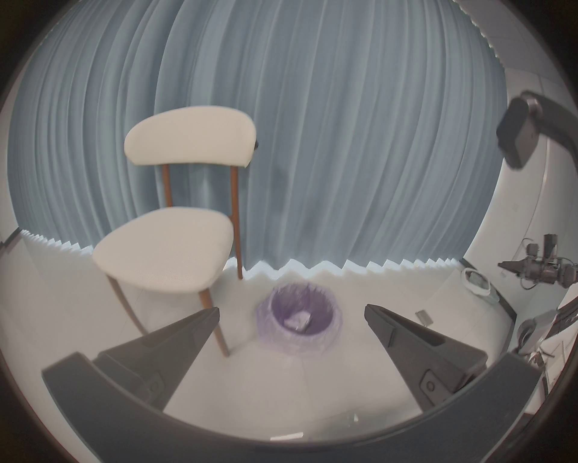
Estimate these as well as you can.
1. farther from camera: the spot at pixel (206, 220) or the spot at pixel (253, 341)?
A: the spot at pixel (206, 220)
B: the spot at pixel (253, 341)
B
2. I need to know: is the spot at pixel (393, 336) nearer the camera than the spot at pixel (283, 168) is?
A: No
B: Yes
B
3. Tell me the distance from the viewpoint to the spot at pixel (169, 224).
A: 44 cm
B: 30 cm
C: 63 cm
A
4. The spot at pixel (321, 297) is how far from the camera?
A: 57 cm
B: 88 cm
A
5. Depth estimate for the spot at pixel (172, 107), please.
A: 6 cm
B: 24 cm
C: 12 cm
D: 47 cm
D
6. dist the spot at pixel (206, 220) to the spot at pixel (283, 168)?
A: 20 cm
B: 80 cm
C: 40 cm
C
